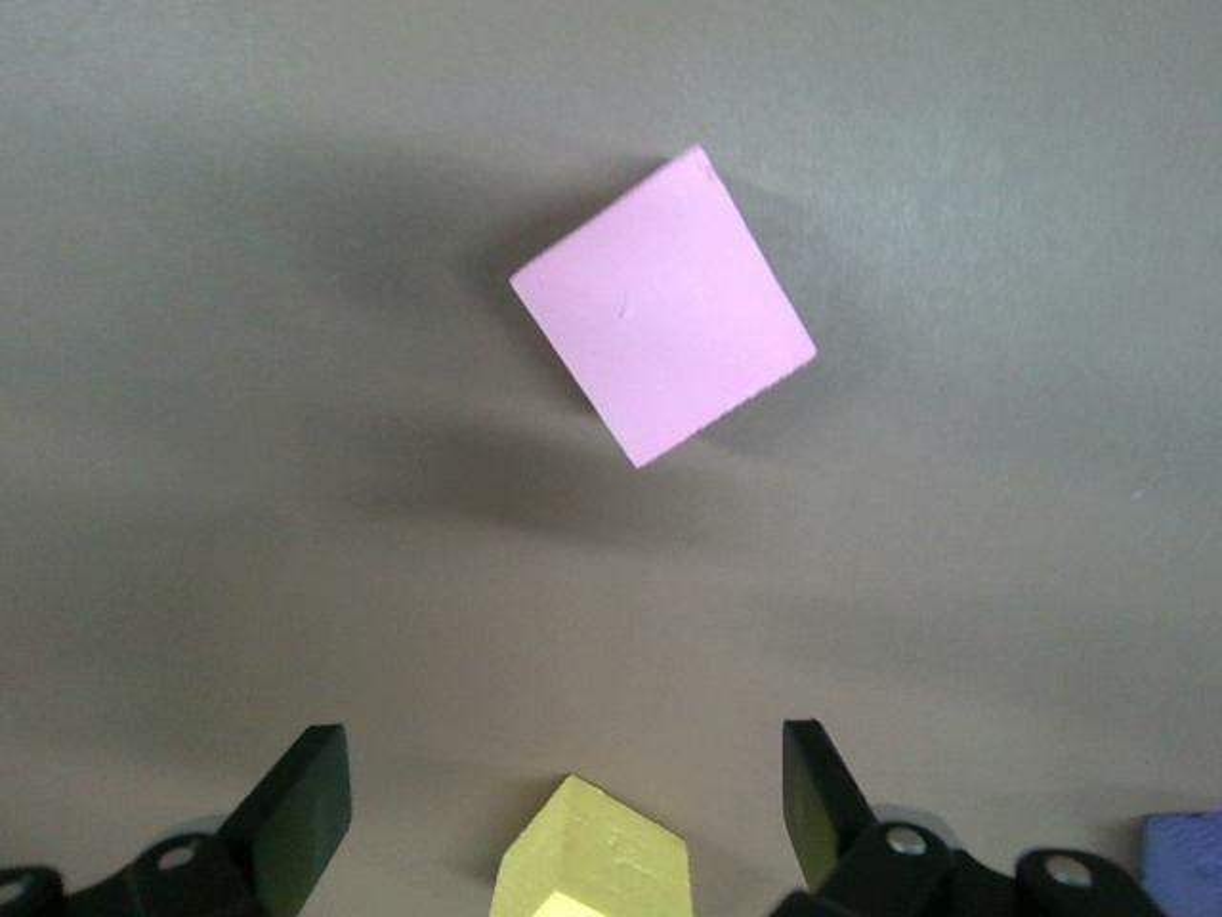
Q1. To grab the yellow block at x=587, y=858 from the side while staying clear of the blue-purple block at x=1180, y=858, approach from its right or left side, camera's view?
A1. Left

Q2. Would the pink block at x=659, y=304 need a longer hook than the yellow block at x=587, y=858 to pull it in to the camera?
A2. No

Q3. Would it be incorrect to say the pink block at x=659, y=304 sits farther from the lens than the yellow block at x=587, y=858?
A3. Yes

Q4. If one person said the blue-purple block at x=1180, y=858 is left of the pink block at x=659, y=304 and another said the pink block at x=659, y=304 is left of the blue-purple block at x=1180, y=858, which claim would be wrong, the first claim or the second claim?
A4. The first claim

